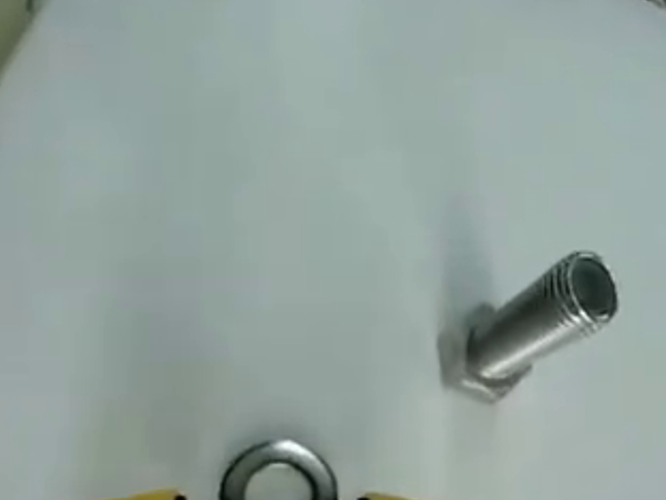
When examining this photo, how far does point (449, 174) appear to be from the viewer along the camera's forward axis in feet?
0.604

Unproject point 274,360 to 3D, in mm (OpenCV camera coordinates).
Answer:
(-18, 35, 139)

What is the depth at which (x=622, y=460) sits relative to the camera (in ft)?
0.457

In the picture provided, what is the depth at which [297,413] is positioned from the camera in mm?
132

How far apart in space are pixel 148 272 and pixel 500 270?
0.425ft

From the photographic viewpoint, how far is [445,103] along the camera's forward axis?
204 mm

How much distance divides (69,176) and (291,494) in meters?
0.147

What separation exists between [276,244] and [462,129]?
0.104 m

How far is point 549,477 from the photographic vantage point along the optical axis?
0.438ft

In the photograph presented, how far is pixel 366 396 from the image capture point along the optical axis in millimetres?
138

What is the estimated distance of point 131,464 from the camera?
117 mm

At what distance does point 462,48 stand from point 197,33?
0.142 metres

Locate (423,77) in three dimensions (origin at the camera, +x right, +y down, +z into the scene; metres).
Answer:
(0.047, -0.085, 0.211)

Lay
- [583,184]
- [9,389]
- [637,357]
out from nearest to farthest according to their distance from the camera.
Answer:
[9,389]
[637,357]
[583,184]

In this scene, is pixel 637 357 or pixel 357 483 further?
pixel 637 357

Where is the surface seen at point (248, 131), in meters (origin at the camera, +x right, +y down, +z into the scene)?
(-0.033, -0.049, 0.180)

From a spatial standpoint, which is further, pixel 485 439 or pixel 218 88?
pixel 218 88

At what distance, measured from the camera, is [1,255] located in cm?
14.1

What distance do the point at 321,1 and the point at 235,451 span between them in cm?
23.3

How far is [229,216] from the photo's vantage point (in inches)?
6.31

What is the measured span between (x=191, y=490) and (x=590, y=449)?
0.143 m

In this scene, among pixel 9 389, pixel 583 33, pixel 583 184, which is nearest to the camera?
pixel 9 389

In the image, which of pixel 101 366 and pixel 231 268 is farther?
pixel 231 268
